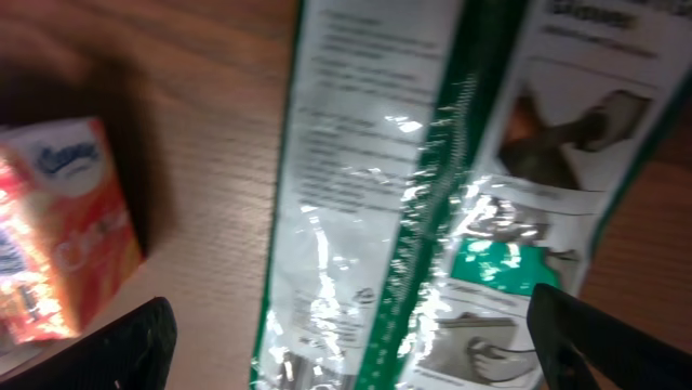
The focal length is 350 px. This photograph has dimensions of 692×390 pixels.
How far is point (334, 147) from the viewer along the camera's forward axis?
0.440 ft

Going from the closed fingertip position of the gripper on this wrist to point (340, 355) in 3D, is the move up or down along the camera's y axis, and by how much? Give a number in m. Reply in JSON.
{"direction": "down", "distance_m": 0.041}

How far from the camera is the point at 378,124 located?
0.128 m

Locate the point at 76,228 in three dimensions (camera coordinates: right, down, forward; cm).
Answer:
(-9.7, 1.3, 12.7)

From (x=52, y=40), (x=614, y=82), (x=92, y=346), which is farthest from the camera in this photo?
(x=52, y=40)

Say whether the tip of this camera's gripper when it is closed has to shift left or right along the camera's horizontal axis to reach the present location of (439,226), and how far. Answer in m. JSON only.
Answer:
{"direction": "right", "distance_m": 0.038}

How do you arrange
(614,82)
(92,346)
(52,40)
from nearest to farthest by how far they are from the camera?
(92,346), (614,82), (52,40)

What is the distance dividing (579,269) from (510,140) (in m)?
0.063

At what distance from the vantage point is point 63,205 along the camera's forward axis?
0.122 meters

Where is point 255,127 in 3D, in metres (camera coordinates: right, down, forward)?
(-0.036, -0.027, 0.144)

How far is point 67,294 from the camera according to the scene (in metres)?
0.124

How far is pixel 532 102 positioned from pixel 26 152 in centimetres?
16.5

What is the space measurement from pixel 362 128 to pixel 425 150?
0.024 metres

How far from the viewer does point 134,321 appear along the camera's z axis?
0.079m

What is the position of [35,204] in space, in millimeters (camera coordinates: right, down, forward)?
(-100, 3, 113)

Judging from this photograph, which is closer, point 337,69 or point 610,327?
point 610,327

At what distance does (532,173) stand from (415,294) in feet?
0.215

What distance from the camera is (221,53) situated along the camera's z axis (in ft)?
0.445

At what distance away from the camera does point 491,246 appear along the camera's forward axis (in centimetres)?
13.4

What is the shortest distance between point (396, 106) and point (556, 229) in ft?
0.245

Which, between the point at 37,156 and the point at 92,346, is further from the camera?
the point at 37,156

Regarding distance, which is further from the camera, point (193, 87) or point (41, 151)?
point (193, 87)

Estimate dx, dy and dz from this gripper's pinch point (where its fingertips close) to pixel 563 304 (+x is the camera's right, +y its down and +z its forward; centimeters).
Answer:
(5.2, -0.9, -1.3)

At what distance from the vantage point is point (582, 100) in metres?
0.114

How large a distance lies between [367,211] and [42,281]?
11.7 cm

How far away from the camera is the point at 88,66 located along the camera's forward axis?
0.143m

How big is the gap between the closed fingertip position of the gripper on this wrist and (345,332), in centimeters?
7.0
